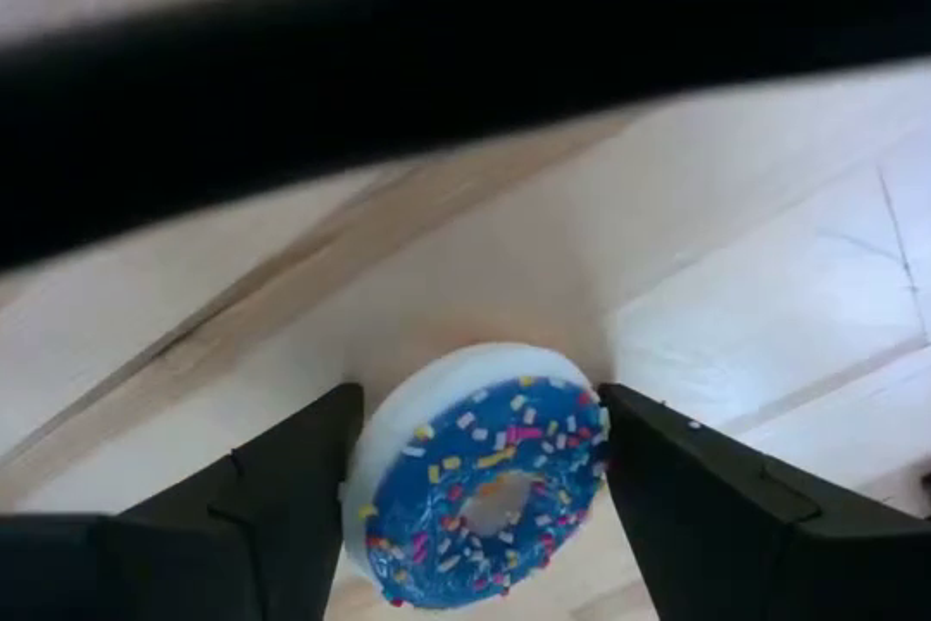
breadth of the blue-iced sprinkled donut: 4.7 centimeters
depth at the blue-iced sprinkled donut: 8.7 centimeters
